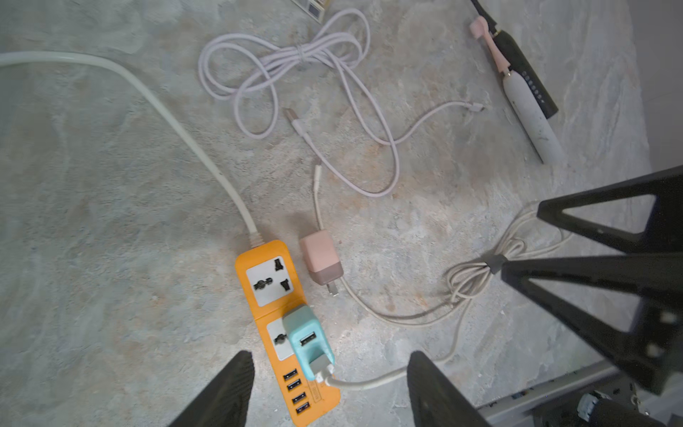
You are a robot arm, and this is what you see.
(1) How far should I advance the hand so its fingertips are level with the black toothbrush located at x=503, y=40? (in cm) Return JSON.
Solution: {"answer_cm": 33.4}
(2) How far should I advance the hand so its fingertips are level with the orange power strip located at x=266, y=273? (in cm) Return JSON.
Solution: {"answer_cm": 10.7}
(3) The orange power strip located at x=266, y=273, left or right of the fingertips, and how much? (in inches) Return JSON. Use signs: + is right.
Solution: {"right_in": -2.3}
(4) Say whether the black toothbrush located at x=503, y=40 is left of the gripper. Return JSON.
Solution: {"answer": false}
